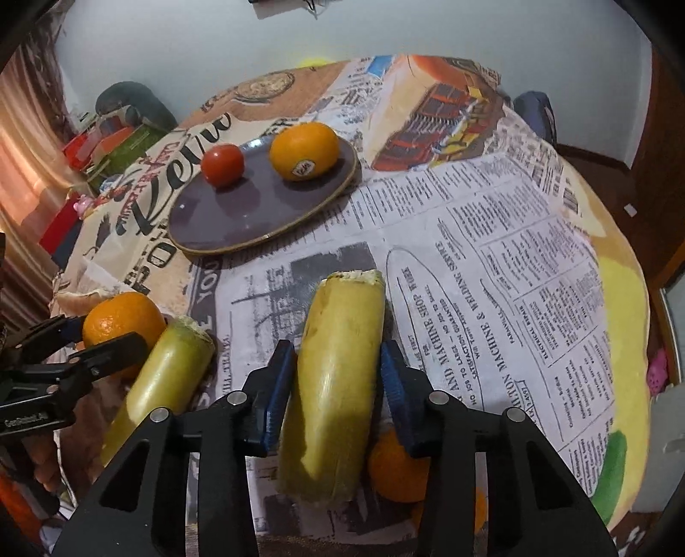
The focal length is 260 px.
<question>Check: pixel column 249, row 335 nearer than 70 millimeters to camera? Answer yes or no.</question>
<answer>No.</answer>
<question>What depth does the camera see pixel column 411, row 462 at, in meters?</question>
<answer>0.082 meters.</answer>
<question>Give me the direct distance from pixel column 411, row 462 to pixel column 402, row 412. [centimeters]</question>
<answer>3.0 centimeters.</answer>
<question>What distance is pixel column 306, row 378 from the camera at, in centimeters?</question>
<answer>10.2 centimeters.</answer>
